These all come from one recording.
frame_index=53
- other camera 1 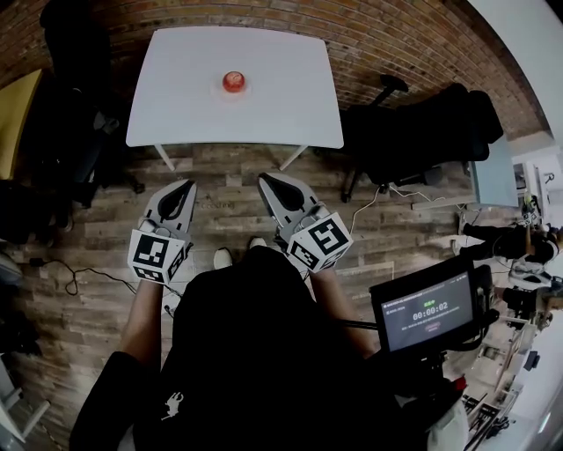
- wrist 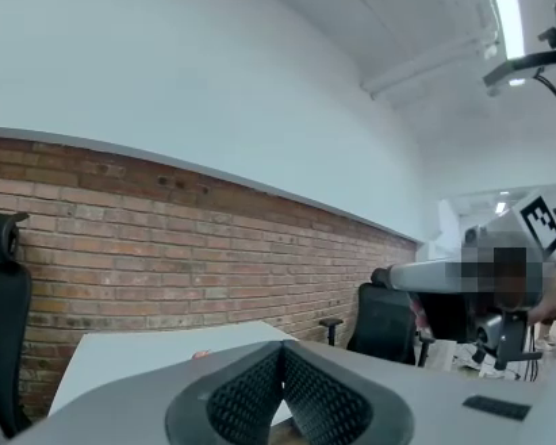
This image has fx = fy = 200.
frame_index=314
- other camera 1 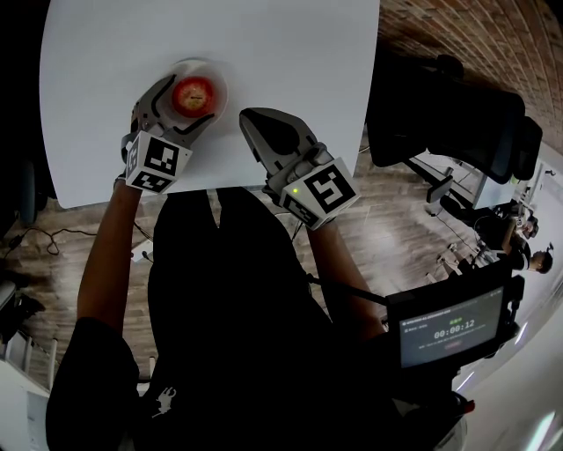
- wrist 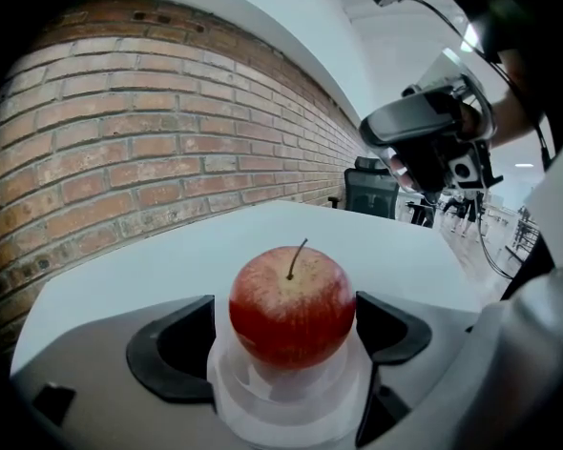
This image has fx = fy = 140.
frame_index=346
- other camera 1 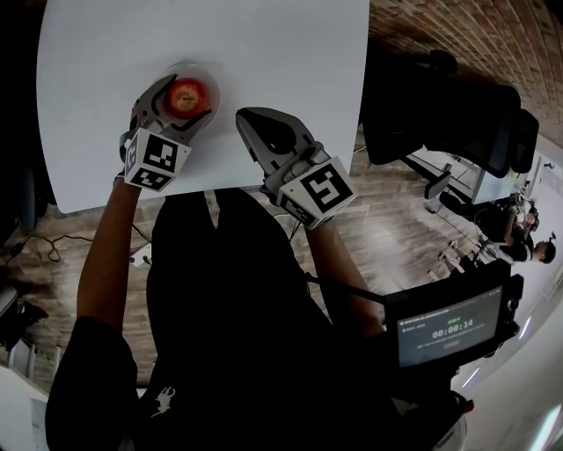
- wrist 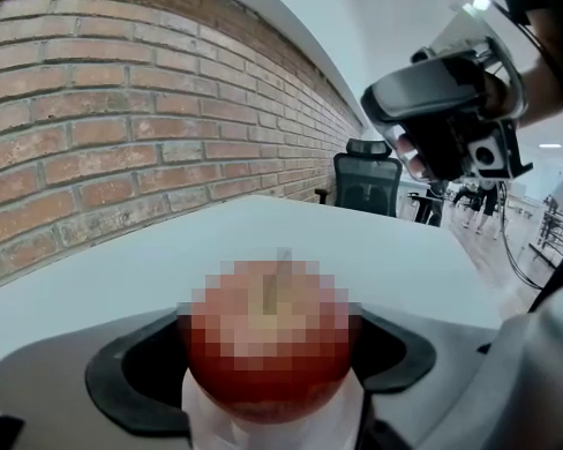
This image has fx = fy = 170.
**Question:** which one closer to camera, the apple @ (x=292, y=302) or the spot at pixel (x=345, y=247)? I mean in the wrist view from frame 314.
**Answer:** The apple @ (x=292, y=302) is nearer.

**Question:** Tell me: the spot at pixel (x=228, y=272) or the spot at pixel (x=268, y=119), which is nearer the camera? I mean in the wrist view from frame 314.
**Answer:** The spot at pixel (x=228, y=272) is closer to the camera.

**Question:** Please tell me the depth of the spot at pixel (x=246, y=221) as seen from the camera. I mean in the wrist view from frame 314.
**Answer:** 37.9 centimeters, roughly.

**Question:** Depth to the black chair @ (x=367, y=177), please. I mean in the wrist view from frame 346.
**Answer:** I'd estimate 120.6 centimeters.

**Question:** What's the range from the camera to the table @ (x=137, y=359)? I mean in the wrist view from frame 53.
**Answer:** That's 45.6 centimeters.

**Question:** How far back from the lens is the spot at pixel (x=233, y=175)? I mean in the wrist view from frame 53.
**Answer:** It's roughly 84.6 centimeters from the lens.

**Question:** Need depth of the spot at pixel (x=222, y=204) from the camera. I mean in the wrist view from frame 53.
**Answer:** Roughly 93.2 centimeters from the viewpoint.

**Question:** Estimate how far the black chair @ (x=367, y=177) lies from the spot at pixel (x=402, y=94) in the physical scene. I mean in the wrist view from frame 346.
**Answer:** Best guess: 129.8 centimeters.

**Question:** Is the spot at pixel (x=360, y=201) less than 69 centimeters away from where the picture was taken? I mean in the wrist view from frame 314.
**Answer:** No.

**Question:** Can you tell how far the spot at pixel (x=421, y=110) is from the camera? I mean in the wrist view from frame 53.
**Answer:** About 231.1 centimeters from the camera.

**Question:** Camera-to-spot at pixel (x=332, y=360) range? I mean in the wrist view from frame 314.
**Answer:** It's roughly 8.1 centimeters from the lens.

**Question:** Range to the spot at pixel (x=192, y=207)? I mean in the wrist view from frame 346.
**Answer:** 41.7 centimeters, roughly.

